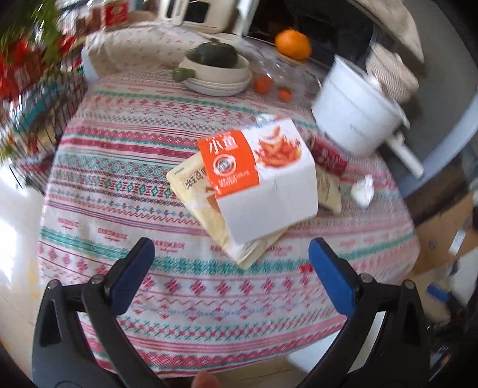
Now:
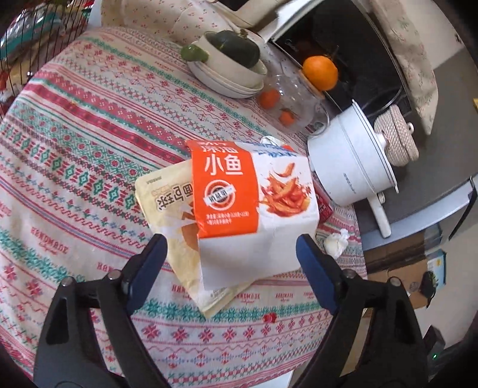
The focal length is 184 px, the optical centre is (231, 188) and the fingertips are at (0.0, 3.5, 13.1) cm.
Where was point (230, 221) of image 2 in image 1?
[236, 181]
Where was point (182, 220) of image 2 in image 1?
[206, 193]
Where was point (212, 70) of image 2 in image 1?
[203, 80]
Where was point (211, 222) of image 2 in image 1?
[223, 185]
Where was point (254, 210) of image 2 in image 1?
[253, 169]
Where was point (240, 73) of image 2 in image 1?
[226, 74]
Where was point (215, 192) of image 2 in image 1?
[221, 164]
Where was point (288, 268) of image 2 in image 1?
[306, 214]
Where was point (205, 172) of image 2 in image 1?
[210, 153]
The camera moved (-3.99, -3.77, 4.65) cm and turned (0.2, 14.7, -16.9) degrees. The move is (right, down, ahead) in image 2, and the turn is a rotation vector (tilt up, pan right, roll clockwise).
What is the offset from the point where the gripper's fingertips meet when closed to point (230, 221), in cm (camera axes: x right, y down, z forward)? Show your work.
Same point in image 1: (236, 181)
Lens distortion: small
With the camera's turn undone = (236, 181) rotated by (-0.2, -14.7, 16.9) degrees = (191, 176)
Parallax in y = 176 - 221 = -45 px
Pixels from centre = 176 - 188 = -12 px
Depth = (focal length * move down - pixels from centre * move ahead) / parallax = (184 * (-3.77) - (-12) * 4.65) / (-45) = (-693.68 - (-55.8)) / (-45) = -637.88 / (-45) = 14.2 cm
Right of the camera = (x - centre x) * depth / focal length = (230 - 231) * 14.2 / 184 = -0.1 cm
Down from the camera = (y - centre y) * depth / focal length = (221 - 188) * 14.2 / 184 = 2.5 cm
From the fingertips = (right, down, depth) - fingertips = (-0.1, 2.5, 14.2) - (0.0, 3.5, 13.1) = (-0.1, -1.0, 1.1) cm
Between the fingers? maybe
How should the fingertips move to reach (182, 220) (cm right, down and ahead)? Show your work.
Same point in image 1: (206, 193)
Lens distortion: small
With the camera's turn undone = (206, 193) rotated by (-0.2, -14.7, 16.9) degrees = (155, 179)
Parallax in y = 179 - 220 = -41 px
Pixels from centre = 179 - 188 = -9 px
Depth = (focal length * move down - pixels from centre * move ahead) / parallax = (184 * (-3.77) - (-9) * 4.65) / (-41) = (-693.68 - (-41.85)) / (-41) = -651.83 / (-41) = 15.9 cm
Right of the camera = (x - centre x) * depth / focal length = (182 - 231) * 15.9 / 184 = -4.2 cm
Down from the camera = (y - centre y) * depth / focal length = (220 - 188) * 15.9 / 184 = 2.8 cm
From the fingertips = (right, down, depth) - fingertips = (-4.2, 2.8, 15.9) - (0.0, 3.5, 13.1) = (-4.2, -0.7, 2.8) cm
Between the fingers? no
